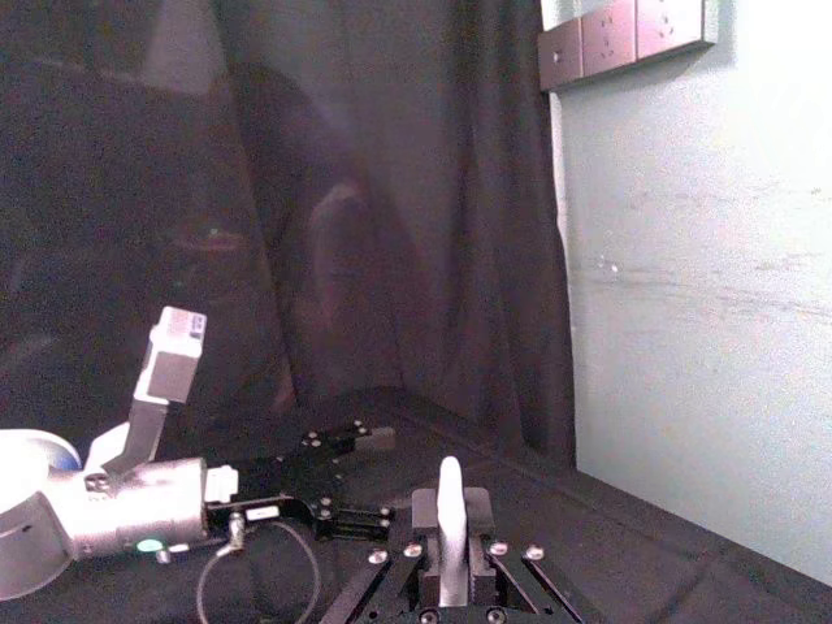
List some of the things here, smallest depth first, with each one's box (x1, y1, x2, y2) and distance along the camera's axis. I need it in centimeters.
- wall socket panel: [538, 0, 719, 91]; 70.6 cm
- black curtain: [0, 0, 575, 465]; 82.0 cm

